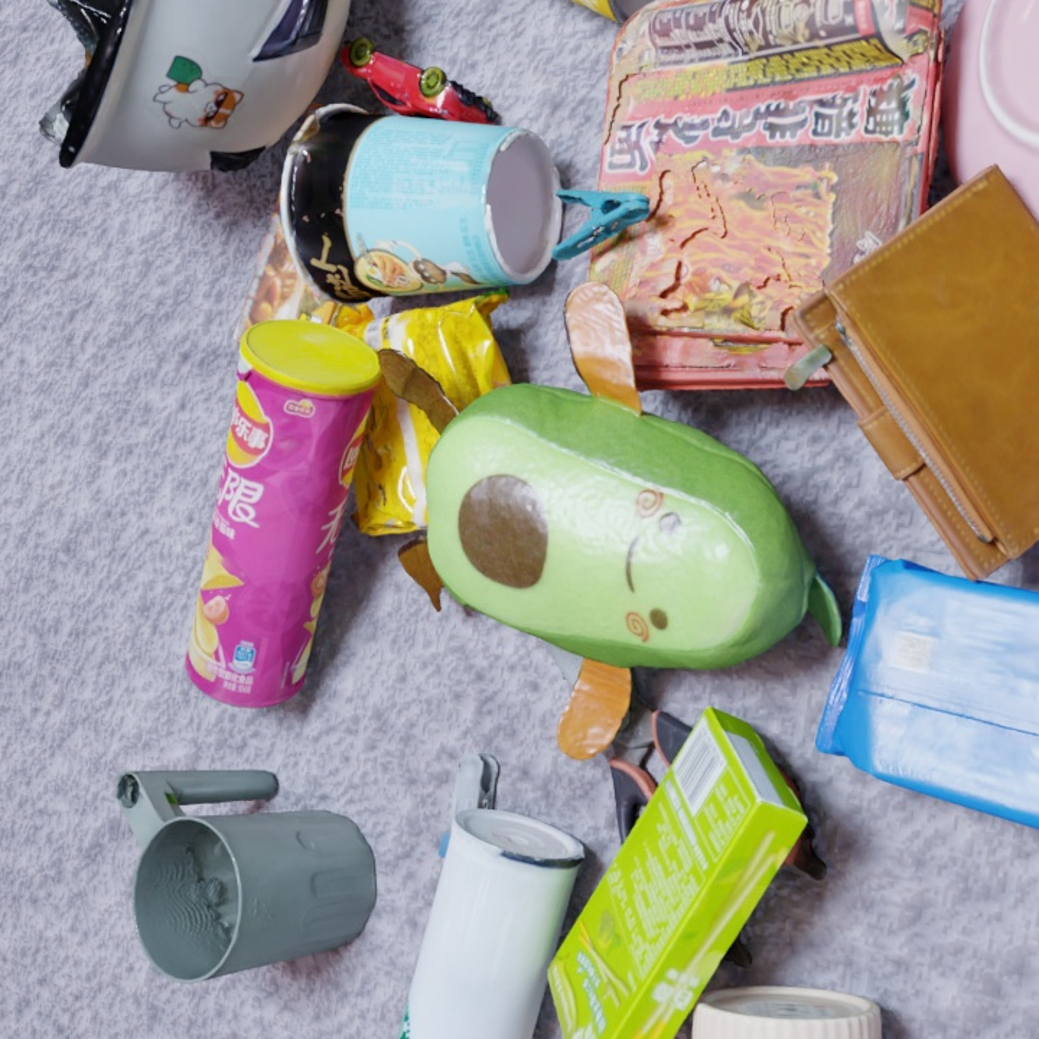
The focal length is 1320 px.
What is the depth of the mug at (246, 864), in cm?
72.4
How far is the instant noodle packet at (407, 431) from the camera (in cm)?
71.3
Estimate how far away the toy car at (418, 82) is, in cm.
75.7
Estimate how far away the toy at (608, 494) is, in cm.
60.9
